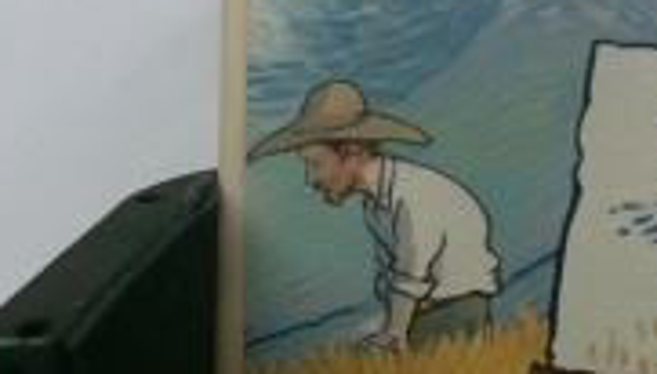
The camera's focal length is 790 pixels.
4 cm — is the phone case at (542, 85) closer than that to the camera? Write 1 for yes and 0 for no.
0
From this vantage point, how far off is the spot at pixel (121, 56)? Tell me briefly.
The camera is 29.4 cm from the spot at pixel (121, 56).
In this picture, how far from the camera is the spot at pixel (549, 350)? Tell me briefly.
About 7.5 cm.
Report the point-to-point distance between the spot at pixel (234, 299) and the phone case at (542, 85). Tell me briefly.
They're about 3.8 cm apart.
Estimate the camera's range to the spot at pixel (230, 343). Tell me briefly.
Roughly 8.3 cm.
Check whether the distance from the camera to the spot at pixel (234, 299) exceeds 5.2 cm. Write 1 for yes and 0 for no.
1
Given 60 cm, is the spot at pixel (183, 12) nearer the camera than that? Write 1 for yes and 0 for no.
1
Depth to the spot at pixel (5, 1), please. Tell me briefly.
That's 33.2 cm.
